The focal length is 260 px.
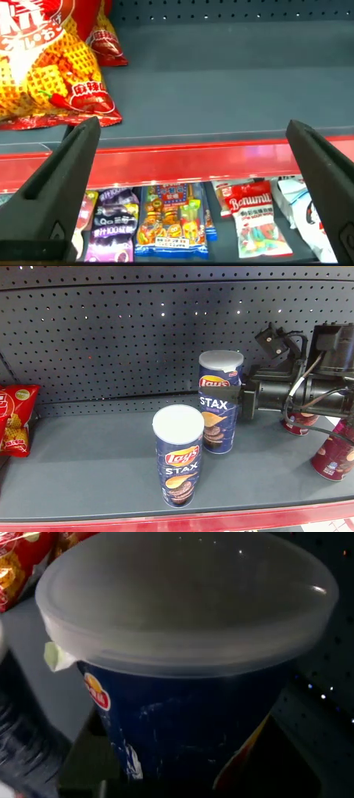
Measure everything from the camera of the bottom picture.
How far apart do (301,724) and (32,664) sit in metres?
0.379

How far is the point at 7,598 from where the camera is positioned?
1.528 feet

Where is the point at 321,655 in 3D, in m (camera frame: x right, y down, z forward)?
(0.141, -0.009, 0.267)

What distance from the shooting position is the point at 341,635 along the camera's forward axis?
241 millimetres

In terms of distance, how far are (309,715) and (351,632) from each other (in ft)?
0.336

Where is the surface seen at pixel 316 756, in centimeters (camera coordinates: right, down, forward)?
(15.3, 10.1, 29.9)

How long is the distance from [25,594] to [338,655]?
537 millimetres

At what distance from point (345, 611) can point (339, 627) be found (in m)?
0.016

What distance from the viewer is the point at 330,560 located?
218 mm

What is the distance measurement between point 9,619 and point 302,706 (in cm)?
49.6

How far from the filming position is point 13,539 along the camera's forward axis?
441mm

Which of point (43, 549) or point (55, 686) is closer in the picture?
point (55, 686)

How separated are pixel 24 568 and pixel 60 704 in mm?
308

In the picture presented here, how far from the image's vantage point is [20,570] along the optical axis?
0.465 m

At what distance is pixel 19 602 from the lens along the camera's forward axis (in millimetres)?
486

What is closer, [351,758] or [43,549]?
[351,758]

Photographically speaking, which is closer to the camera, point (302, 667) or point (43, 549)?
point (302, 667)

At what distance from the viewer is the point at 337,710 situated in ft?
0.887

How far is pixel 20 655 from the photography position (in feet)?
1.277

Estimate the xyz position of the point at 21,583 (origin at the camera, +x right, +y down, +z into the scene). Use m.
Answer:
(-0.306, -0.161, 0.475)

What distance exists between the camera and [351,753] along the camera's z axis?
26.9 centimetres
